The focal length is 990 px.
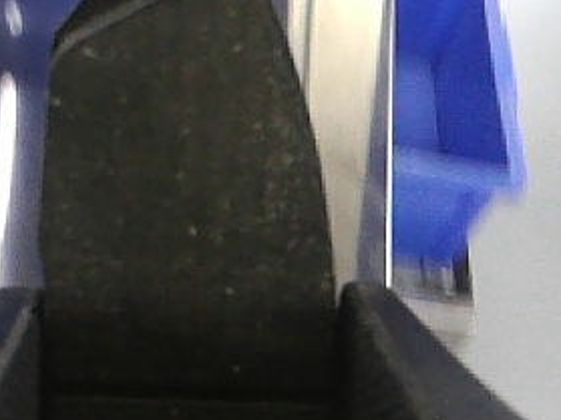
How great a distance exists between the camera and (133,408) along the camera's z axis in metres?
0.12

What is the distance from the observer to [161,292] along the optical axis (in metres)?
0.12

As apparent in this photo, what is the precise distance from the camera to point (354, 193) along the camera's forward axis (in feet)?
1.47

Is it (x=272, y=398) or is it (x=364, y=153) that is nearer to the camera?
(x=272, y=398)

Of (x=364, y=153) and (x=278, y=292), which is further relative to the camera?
(x=364, y=153)

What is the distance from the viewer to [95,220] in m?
0.12

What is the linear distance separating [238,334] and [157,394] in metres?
0.01

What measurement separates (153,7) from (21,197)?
0.34 m

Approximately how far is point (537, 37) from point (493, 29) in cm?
50.8

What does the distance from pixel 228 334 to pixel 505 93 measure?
44.09 inches

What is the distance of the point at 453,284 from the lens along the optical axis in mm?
1315

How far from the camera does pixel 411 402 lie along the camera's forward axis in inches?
3.63

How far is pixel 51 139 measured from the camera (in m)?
0.12

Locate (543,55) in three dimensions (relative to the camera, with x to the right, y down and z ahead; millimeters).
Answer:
(435, -259, 1679)

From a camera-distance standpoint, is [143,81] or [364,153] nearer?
[143,81]

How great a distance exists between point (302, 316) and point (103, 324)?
0.02m

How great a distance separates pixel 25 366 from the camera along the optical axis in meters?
0.11

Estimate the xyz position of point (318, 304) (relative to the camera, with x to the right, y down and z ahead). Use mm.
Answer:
(4, 11, 118)

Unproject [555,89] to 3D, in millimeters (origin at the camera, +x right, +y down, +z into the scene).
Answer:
(443, -197, 1642)

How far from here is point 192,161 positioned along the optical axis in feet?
0.38

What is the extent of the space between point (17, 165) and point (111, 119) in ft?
1.14
